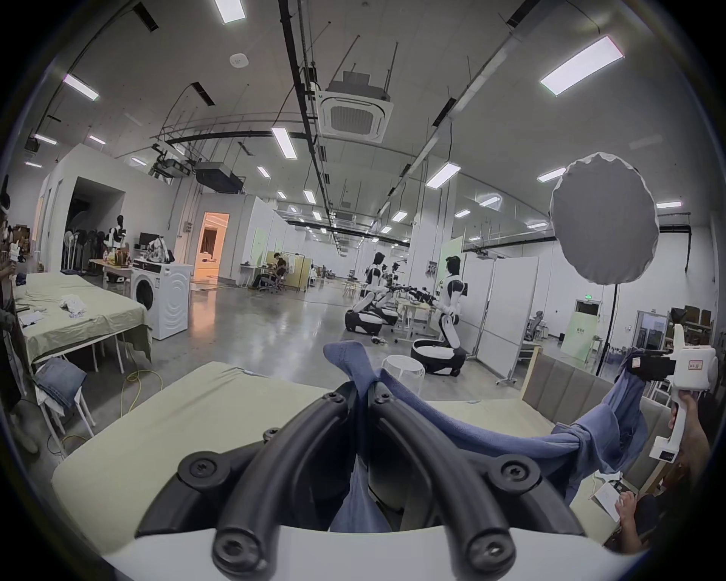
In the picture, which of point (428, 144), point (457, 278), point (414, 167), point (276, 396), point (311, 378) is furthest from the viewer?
point (414, 167)

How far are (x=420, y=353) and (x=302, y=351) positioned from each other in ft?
5.03

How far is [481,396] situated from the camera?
2.02m

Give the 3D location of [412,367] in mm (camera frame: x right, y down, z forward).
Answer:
(385, 599, 1594)

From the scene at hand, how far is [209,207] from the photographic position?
19.650 feet

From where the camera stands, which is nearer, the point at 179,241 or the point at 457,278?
the point at 457,278

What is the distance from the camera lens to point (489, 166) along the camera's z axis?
5.29m

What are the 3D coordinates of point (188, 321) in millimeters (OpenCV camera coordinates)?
(-2634, 453, 2516)

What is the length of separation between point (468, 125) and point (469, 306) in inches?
174.79

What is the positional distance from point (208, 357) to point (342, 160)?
7.32 m

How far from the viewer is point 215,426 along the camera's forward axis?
538mm

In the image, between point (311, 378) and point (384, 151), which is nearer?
point (311, 378)

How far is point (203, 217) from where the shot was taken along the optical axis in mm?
5976

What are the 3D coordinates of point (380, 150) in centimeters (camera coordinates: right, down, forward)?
(58.4, -464.8, 610.4)

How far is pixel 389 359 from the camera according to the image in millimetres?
1714

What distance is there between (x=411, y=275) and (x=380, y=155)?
4178mm

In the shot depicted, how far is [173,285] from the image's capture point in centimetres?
179.3

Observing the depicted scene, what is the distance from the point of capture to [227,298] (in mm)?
4694

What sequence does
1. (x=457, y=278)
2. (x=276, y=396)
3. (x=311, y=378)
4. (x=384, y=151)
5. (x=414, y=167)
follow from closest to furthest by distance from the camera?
(x=276, y=396) → (x=311, y=378) → (x=457, y=278) → (x=414, y=167) → (x=384, y=151)

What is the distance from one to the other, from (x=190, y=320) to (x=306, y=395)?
291.7 cm

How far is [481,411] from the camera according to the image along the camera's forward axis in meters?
0.97

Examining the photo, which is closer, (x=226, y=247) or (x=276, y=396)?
(x=276, y=396)

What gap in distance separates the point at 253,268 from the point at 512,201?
1015.0cm
